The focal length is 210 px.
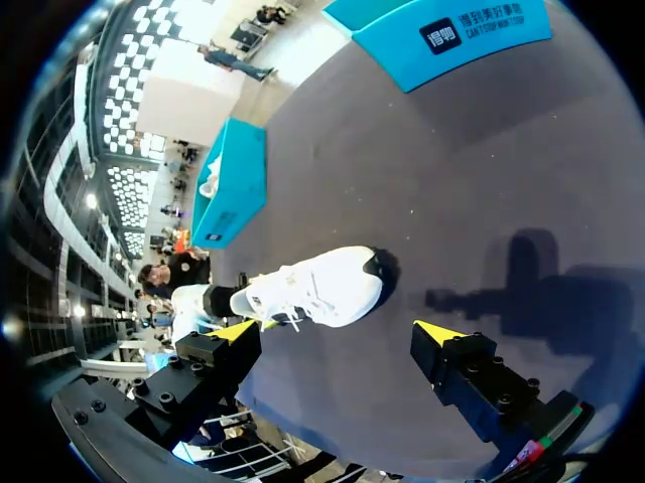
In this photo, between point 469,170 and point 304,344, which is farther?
point 304,344

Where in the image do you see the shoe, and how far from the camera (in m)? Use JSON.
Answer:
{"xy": [317, 287], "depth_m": 0.265}

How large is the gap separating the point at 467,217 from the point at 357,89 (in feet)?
1.10

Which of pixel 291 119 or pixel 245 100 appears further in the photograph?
pixel 245 100

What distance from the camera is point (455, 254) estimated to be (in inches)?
8.64

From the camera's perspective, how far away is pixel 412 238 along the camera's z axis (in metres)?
0.26

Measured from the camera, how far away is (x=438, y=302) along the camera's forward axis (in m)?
0.23

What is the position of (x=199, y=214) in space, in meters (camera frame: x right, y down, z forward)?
(-0.543, -0.128, 0.703)

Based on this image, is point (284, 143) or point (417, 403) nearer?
point (417, 403)

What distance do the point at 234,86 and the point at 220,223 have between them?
5964 millimetres

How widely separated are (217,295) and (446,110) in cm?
52.7

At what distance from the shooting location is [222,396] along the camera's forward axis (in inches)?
2.25

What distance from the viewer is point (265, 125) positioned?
2.012 ft

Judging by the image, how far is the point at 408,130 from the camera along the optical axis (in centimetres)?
26.7

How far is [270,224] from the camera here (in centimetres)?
50.0

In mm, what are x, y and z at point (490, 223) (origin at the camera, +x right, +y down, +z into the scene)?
(172, -26, 192)

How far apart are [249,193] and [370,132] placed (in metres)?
0.33

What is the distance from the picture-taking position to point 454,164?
223 mm
